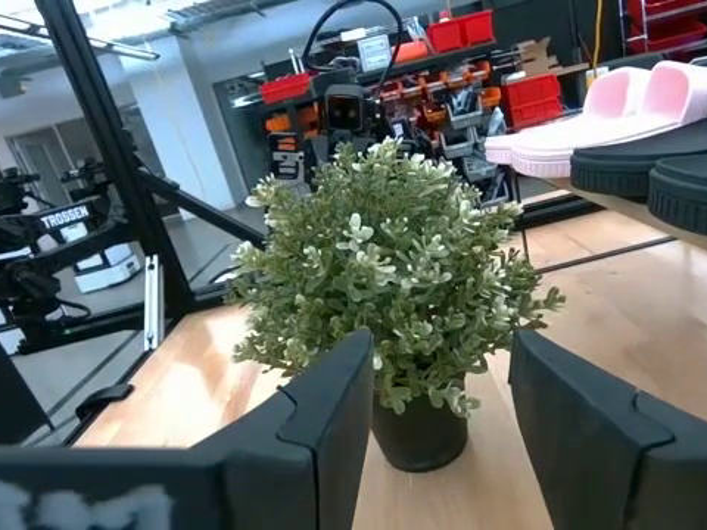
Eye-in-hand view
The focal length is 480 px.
what depth is the spot at pixel [224, 180] at
[mm]
Answer:
4667
what depth is the spot at pixel [121, 417] at
[mm]
Answer:
538
what depth is the spot at pixel [475, 273] at
[mm]
Answer:
248
what depth is the spot at pixel [208, 21] at
[mm]
Answer:
4455
what depth is the spot at pixel [165, 308] at
[mm]
Answer:
763
what depth is the spot at pixel [27, 284] at
[mm]
Answer:
775
camera to the spot at pixel [193, 150] distance pls
[mm]
Answer:
4600
